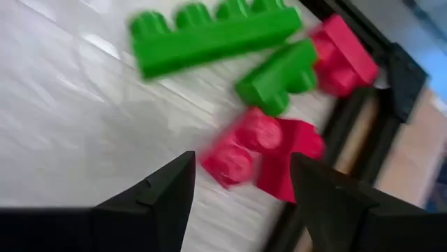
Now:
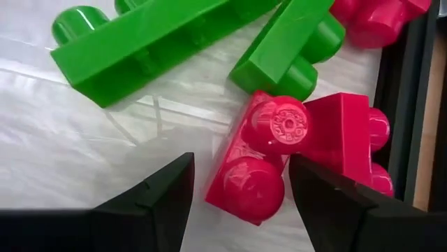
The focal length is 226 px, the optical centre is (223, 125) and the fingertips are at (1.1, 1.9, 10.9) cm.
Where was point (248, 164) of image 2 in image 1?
[235, 151]
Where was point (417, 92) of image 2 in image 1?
[349, 131]
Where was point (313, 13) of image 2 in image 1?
[301, 64]
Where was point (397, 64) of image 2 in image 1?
[342, 110]
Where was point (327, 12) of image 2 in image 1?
[310, 66]
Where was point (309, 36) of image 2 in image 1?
[293, 78]
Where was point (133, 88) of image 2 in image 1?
[162, 72]
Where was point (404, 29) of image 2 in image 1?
[352, 90]
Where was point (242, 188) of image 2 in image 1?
[229, 164]
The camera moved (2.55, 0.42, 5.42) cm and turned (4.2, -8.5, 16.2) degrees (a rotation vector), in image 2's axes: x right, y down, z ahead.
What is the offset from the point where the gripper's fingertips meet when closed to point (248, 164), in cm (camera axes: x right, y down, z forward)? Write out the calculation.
Match in image 1: (235, 151)
Lens distortion: small
With the camera's turn undone = (235, 151) rotated by (-4.2, 8.5, -16.2) degrees = (278, 159)
Shift in x = 278 - 248 = 30 px
Pixels from centre = 278 - 223 = 55 px
Depth = (focal length * move right - pixels from centre * move ahead) / shift = (226 * 2.55 - 55 * 5.42) / 30 = (576.3 - 298.1) / 30 = 278.2 / 30 = 9.3 cm
Right of the camera = (x - centre x) * depth / focal length = (248 - 223) * 9.3 / 226 = 1.0 cm
Down from the camera = (y - centre y) * depth / focal length = (164 - 125) * 9.3 / 226 = 1.6 cm
From the fingertips = (right, down, depth) - fingertips = (1.0, 1.6, 9.3) - (1.1, 1.9, 10.9) = (-0.1, -0.3, -1.6) cm
Would closing now pinch that exact spot? yes
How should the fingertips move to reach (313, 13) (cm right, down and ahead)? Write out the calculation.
Match in image 1: (301, 64)
Lens distortion: small
With the camera's turn undone = (301, 64) rotated by (-4.2, 8.5, -16.2) degrees = (319, 54)
Shift in y = 54 - 13 = 41 px
Pixels from centre = 54 - 125 = -71 px
Depth = (focal length * move down - pixels from centre * move ahead) / shift = (226 * 0.42 - (-71) * 5.42) / 41 = (94.92 - (-384.82)) / 41 = 479.74 / 41 = 11.7 cm
Right of the camera = (x - centre x) * depth / focal length = (313 - 223) * 11.7 / 226 = 4.7 cm
Down from the camera = (y - centre y) * depth / focal length = (13 - 125) * 11.7 / 226 = -5.8 cm
From the fingertips = (right, down, depth) - fingertips = (4.7, -5.8, 11.7) - (1.1, 1.9, 10.9) = (3.6, -7.7, 0.8) cm
Would closing now pinch that exact spot? no
